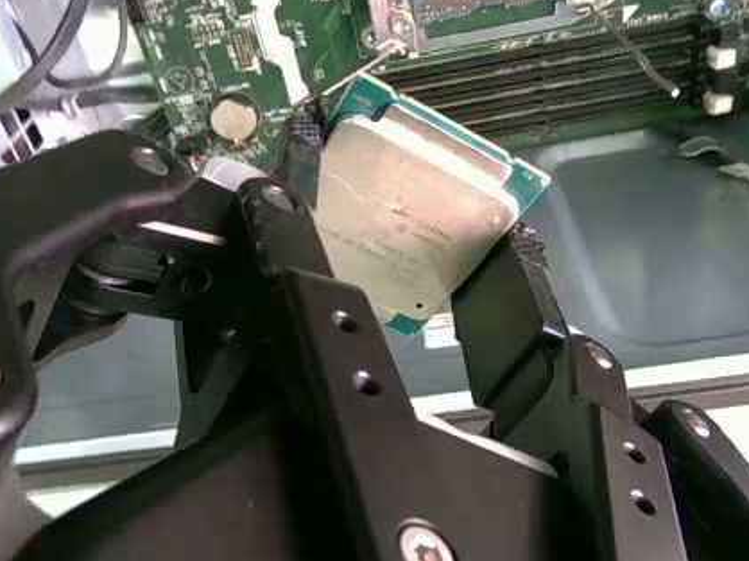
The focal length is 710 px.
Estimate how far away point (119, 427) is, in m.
0.21
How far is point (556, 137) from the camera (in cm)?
31.5
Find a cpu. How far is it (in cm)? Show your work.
Position in the image: (411, 219)
Endpoints: (328, 125), (480, 261)
Size in pixels = sqrt((480 - 328)**2 + (261 - 125)**2) = 204 px
Physical size ~ 4.4 cm
Distance = focal length * physical size / size in pixels = 710 * 4.4 / 204 = 15.3 cm
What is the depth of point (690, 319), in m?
0.22
